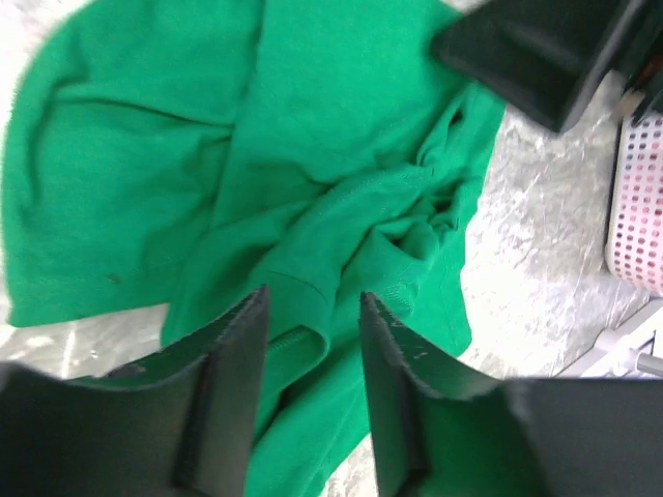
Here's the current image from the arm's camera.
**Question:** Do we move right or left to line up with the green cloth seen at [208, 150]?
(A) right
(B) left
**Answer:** (B)

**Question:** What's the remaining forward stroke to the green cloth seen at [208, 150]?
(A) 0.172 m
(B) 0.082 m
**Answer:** (B)

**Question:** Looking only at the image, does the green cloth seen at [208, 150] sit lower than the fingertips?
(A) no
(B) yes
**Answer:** (A)

